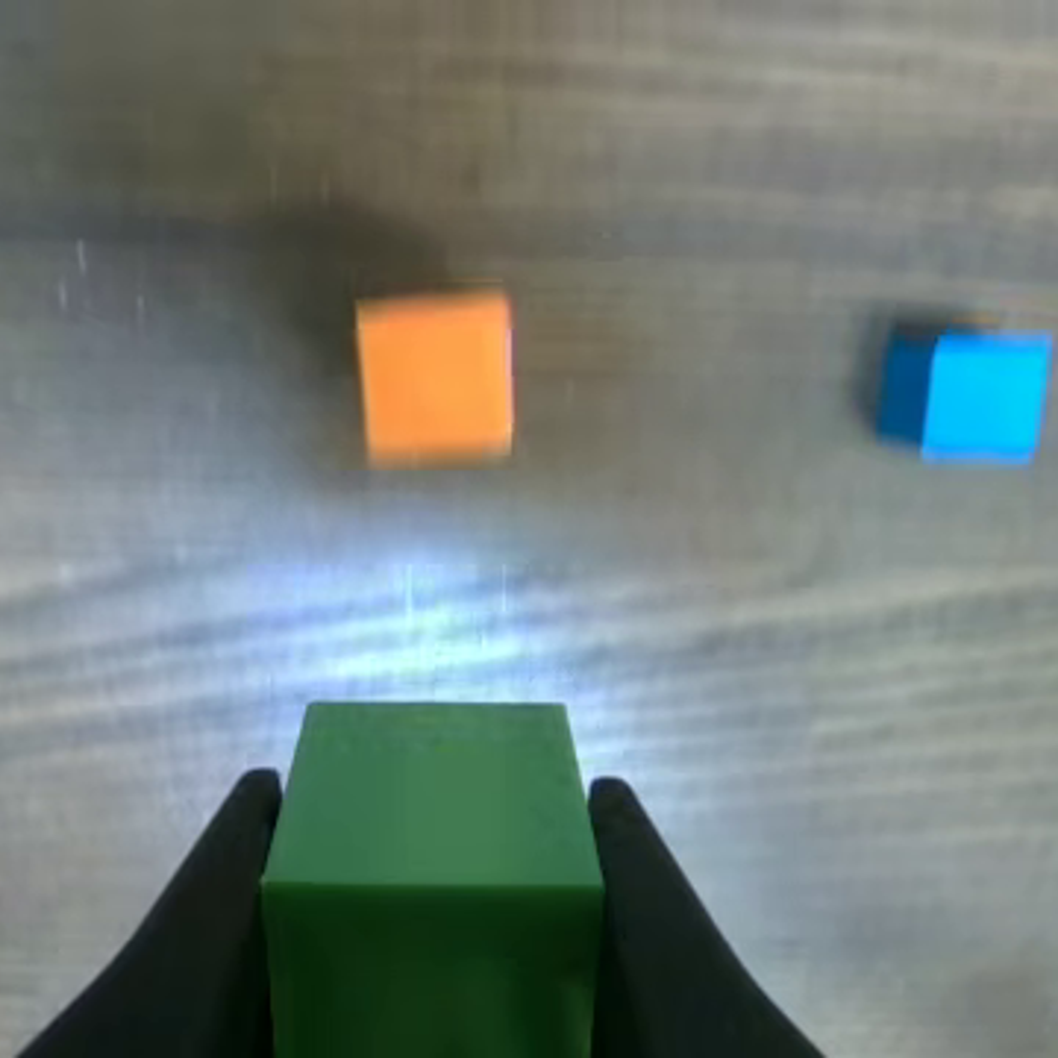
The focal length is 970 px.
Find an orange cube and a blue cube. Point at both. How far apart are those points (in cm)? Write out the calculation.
Orange cube: pixel (430, 339), depth: about 18.4 cm
Blue cube: pixel (968, 380), depth: about 21.9 cm
Difference across the image: about 12.3 cm
Depth difference = 21.9 - 18.4 = 3.5 cm
Distance = sqrt(difference across the image^2 + depth difference^2) = sqrt(12.3^2 + 3.5^2) = 12.8 cm
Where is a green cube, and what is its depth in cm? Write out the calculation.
Location: (430, 897)
Edge pixels: (263, 880), (601, 880)
Span in the image = 601 - 263 = 338 px
Actual span: about 2.6 cm
Distance from the camera = focal length * actual span / span in the image = 970 * 2.6 / 338 = 7.5 cm
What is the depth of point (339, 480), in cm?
25.5
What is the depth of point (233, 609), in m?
0.26
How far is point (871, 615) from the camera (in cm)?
25.8
